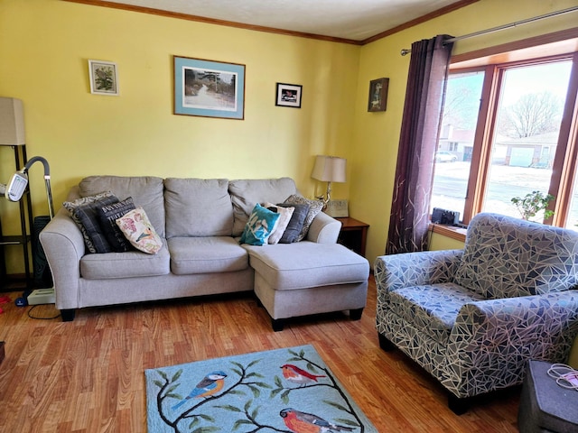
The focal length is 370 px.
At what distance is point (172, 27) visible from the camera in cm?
330

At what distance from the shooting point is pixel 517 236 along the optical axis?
2197 millimetres

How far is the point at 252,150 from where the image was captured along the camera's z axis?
12.4 feet

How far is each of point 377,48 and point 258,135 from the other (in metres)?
1.47

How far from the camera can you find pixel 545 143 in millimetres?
2486

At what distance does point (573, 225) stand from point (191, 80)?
10.4ft

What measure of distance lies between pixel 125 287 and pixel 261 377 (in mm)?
1247

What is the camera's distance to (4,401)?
181 cm

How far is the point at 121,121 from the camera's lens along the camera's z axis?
3.31 m

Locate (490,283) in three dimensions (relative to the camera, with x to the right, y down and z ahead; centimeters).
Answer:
(122, 41, 225)

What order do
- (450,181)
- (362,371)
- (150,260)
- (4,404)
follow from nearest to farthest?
(4,404) → (362,371) → (150,260) → (450,181)

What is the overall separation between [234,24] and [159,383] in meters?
3.06

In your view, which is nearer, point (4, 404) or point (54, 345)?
point (4, 404)

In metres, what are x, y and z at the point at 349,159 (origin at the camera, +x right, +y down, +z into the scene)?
(0.69, -0.64, 4.18)

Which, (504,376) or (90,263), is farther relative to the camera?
(90,263)

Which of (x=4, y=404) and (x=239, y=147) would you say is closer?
(x=4, y=404)

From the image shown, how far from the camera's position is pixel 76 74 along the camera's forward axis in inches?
123

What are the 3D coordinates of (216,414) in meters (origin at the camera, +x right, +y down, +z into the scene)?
(-0.35, 0.96, 1.80)

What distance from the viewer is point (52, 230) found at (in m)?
2.42

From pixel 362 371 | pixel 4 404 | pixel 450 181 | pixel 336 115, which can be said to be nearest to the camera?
pixel 4 404

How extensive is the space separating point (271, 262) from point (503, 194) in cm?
181

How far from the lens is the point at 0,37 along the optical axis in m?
2.93

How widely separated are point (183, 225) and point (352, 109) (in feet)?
7.23
